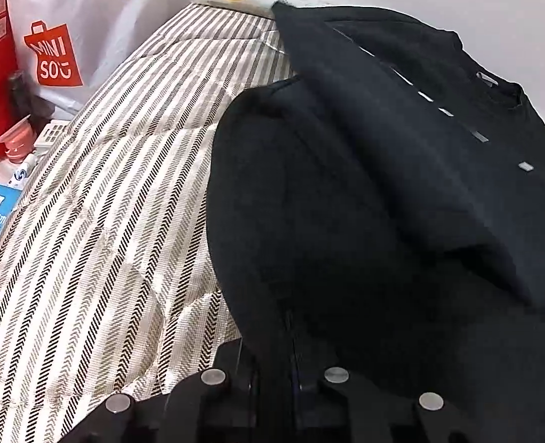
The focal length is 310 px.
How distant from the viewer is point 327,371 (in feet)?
0.259

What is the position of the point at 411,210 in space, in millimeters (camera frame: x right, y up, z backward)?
(74, 6, -153)

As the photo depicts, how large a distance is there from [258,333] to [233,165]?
7.5cm

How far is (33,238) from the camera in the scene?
0.111 meters

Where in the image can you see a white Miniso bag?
(76, 1)

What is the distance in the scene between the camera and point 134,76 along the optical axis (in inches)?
7.59

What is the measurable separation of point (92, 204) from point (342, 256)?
12.1 cm

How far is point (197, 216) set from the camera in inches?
5.61

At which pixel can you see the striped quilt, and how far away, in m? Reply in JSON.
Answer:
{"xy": [101, 211], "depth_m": 0.130}

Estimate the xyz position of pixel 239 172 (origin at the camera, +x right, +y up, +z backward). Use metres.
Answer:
(-0.015, 0.022, -0.138)

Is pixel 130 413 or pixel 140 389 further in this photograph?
pixel 140 389

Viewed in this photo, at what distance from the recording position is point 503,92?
33.4 centimetres

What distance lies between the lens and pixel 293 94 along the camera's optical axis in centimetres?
17.2

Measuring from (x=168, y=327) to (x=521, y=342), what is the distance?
7.84 inches

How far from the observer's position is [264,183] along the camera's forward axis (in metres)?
0.138

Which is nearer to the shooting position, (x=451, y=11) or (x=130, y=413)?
(x=130, y=413)

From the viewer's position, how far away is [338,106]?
16.8 centimetres

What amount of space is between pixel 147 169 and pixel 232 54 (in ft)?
0.501

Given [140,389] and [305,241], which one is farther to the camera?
[305,241]
